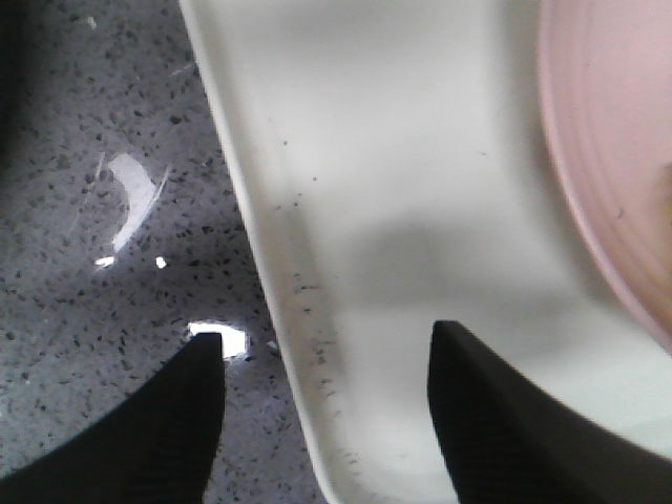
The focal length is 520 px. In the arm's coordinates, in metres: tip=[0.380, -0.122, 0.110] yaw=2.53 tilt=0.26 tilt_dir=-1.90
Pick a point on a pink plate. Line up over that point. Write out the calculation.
Pink plate: pixel (605, 49)
Where the gripper would land: (330, 313)
Error right in the picture ~ 0.076 m
Error up in the picture ~ 0.079 m
Picture right, in the arm's axes = (cos(yaw), sin(yaw)) = (cos(2.53), sin(2.53)) = (-0.819, 0.574)
Picture up, in the arm's axes = (-sin(yaw), cos(yaw)) = (-0.574, -0.819)
Move = error right * picture right + error up * picture up = 0.076 * (-0.819, 0.574) + 0.079 * (-0.574, -0.819) = (-0.108, -0.021) m
Target = tip + move = (0.380, -0.122) + (-0.108, -0.021) = (0.272, -0.143) m
Distance to move = sqrt((-0.108)**2 + (-0.021)**2) = 0.110 m
Lined up before moving (within 0.02 m)? 0.110 >= 0.02, so no
